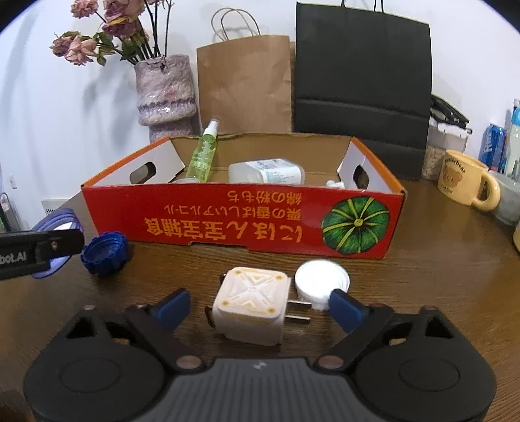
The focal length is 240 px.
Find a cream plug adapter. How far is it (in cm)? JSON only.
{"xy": [251, 307], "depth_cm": 13.5}
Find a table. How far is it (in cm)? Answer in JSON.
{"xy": [439, 259], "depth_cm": 20.6}
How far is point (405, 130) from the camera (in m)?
0.352
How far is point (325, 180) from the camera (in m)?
0.372
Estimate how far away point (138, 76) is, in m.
0.373
